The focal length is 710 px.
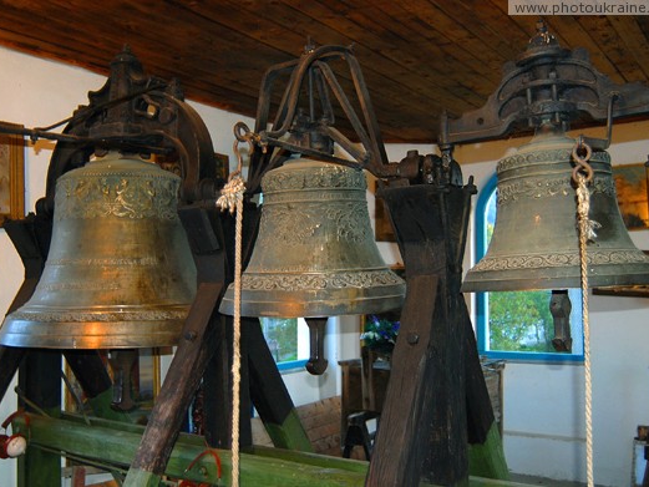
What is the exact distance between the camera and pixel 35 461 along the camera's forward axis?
8.61 feet

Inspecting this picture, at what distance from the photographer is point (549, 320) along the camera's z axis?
5.47 metres

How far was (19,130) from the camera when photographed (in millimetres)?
2061

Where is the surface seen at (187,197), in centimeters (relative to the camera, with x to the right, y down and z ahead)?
(-37, -13, 193)

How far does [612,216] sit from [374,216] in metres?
3.93

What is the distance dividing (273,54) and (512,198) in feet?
5.65

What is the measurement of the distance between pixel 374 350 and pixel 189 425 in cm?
161

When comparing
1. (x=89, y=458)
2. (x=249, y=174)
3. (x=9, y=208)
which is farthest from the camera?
(x=9, y=208)

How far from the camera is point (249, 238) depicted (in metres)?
2.01

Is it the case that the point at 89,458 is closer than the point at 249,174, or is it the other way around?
the point at 249,174

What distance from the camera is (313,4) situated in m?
2.51

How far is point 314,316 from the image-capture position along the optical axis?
5.12ft

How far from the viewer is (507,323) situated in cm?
566

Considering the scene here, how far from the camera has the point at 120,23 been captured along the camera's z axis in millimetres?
2670

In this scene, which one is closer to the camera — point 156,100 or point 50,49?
point 156,100

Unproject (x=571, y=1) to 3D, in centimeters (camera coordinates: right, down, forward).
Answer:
(87, -85, 253)

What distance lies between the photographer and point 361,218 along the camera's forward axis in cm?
174

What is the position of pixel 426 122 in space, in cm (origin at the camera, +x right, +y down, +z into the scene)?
(66, -78, 460)

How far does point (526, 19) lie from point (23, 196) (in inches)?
86.5

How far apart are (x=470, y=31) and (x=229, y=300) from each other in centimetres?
174

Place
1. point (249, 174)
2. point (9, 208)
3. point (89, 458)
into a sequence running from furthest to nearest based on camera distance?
point (9, 208)
point (89, 458)
point (249, 174)

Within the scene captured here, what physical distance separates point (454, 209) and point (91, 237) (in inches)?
40.6

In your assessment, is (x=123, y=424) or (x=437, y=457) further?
(x=123, y=424)
